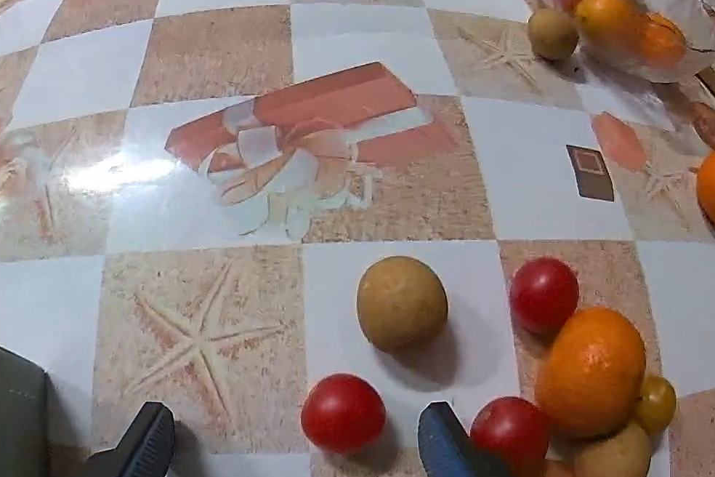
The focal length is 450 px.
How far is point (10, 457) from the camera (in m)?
0.099
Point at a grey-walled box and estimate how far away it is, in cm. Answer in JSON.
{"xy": [10, 430], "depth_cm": 10.2}
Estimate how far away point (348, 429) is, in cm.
10.8
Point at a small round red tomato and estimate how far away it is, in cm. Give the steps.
Location: (341, 417)
Edges: (307, 396), (380, 433)
Apparent size = √((380 − 307)² + (433 − 396)²) = 82 px
True size ≈ 2.1 cm
Distance from the camera = focal length × true size ÷ apparent size = 450 × 2.1 ÷ 82 = 11.5 cm
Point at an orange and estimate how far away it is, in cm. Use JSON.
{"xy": [591, 371], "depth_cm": 9.4}
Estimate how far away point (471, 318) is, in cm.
13.2
